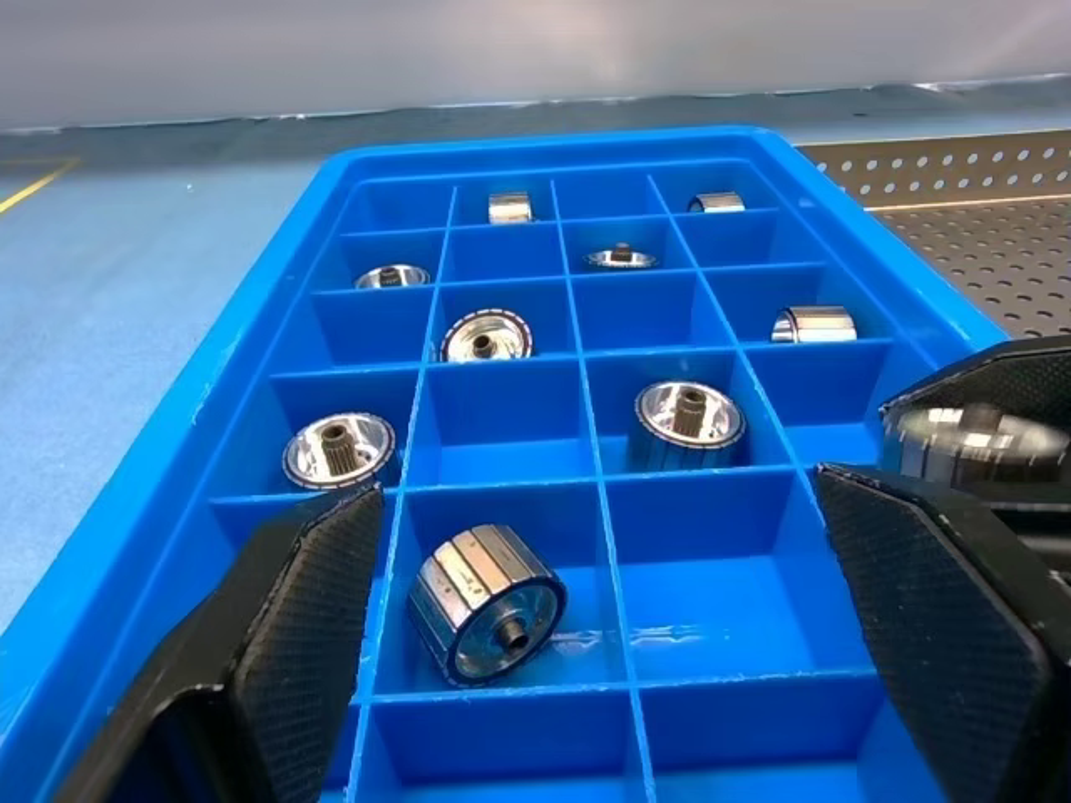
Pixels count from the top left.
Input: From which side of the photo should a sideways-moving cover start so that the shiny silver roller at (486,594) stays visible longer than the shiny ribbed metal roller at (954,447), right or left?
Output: right
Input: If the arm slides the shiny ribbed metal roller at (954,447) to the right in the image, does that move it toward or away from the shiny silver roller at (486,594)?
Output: away from
